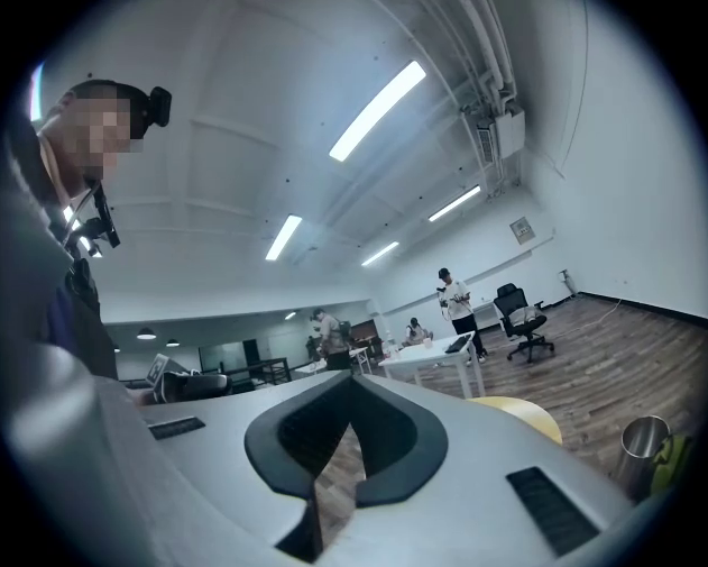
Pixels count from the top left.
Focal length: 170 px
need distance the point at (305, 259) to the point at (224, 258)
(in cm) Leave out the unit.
238.4
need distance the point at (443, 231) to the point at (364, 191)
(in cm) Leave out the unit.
320.6
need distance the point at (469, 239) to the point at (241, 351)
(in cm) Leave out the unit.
1108.0
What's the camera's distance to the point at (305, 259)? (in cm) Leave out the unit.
529.3
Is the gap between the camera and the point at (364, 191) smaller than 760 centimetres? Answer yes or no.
yes
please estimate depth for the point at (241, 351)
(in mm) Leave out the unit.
7657
